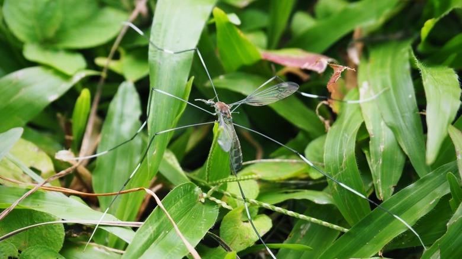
I want the one farther from the camera, the pink tinged leaf seen at x=298, y=59 or the crane fly seen at x=230, y=133.
the pink tinged leaf
Checking: how far is the crane fly seen at x=230, y=133 from the pink tinged leaf seen at x=298, y=59 (cm)? Round it.
3 cm
Work out how far the green grass blade seen at x=122, y=155 is from pixel x=389, y=65. Use cm. Round it.
7 cm
Roughly how far is pixel x=316, y=133 from pixel x=223, y=20 in the actual scene (cm)? Round it.
3 cm
Give the depth of pixel x=316, y=133 relative to the camera. Use cm. Round it.
13 cm
At what distance from the camera does pixel x=389, y=65 appear (cm)? Round it.
14 cm
